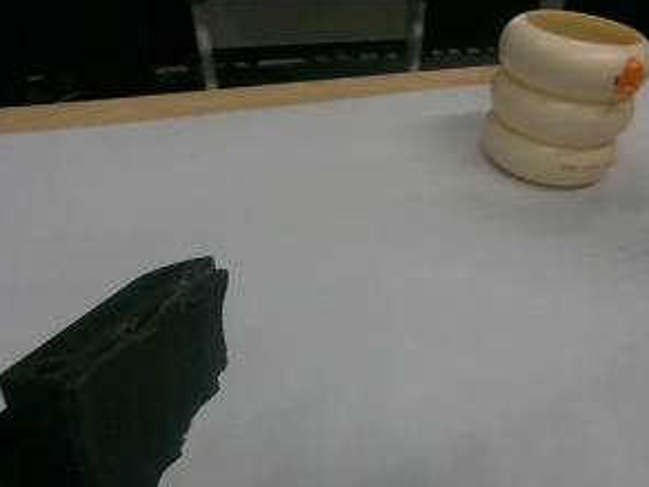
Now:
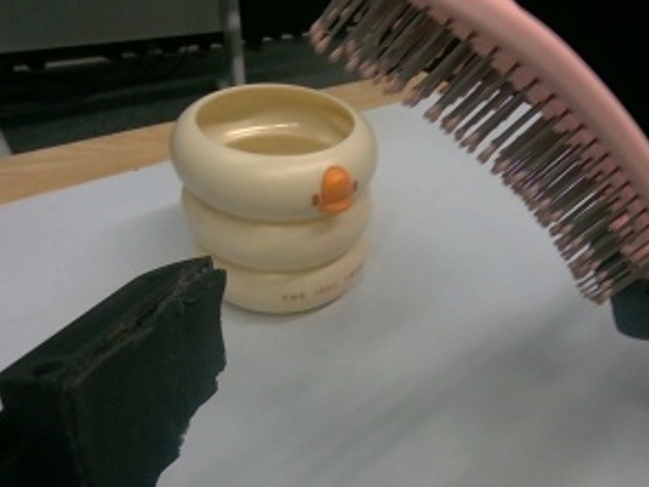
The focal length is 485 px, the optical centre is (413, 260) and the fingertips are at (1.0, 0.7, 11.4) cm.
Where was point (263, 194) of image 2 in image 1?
[577, 70]
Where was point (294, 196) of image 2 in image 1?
[600, 75]
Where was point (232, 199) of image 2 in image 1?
[548, 73]
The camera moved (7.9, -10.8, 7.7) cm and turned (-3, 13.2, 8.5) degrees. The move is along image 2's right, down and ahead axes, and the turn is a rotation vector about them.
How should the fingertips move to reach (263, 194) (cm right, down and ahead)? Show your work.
In image 1: (577, 70)
Lens distortion: small
Without the rotation = (577, 70) rotated by (3, -13.2, -8.5) degrees = (432, 35)
Parallax in x = 432 - 263 = 169 px
Pixels from centre = 432 - 413 = 19 px
Depth = (focal length × move right - pixels from centre × move ahead) / parallax = (485 × 7.9 - 19 × 7.7) / 169 = (3831.5 - 146.3) / 169 = 3685.2 / 169 = 21.8 cm
Right of the camera = (x - centre x) × depth / focal length = (263 - 413) × 21.8 / 485 = -6.7 cm
Down from the camera = (y - centre y) × depth / focal length = (194 - 260) × 21.8 / 485 = -3.0 cm
From the fingertips = (right, down, depth) - fingertips = (-6.7, -3.0, 21.8) - (1.0, 0.7, 11.4) = (-7.7, -3.7, 10.4) cm
Between the fingers? no
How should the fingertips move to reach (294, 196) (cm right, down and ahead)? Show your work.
In image 1: (600, 75)
Lens distortion: small
Without the rotation = (600, 75) rotated by (3, -13.2, -8.5) degrees = (454, 39)
Parallax in x = 454 - 294 = 160 px
Pixels from centre = 454 - 413 = 41 px
Depth = (focal length × move right - pixels from centre × move ahead) / parallax = (485 × 7.9 - 41 × 7.7) / 160 = (3831.5 - 315.7) / 160 = 3515.8 / 160 = 22.0 cm
Right of the camera = (x - centre x) × depth / focal length = (294 - 413) × 22.0 / 485 = -5.4 cm
Down from the camera = (y - centre y) × depth / focal length = (196 - 260) × 22.0 / 485 = -2.9 cm
From the fingertips = (right, down, depth) - fingertips = (-5.4, -2.9, 22.0) - (1.0, 0.7, 11.4) = (-6.4, -3.6, 10.6) cm
Between the fingers? no
